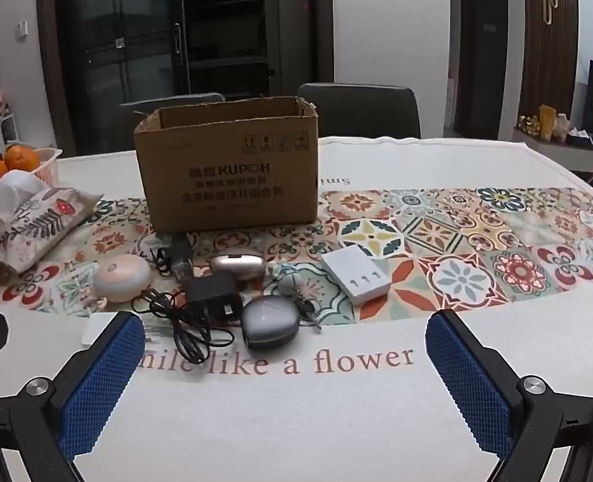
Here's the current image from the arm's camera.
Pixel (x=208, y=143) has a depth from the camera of 15.2 inches.
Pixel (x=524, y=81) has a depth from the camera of 82.5 inches.
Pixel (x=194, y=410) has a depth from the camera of 9.5 inches.
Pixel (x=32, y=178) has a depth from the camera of 16.4 inches.
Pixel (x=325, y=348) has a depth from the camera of 11.7 inches.
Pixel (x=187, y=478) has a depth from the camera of 7.6 inches.
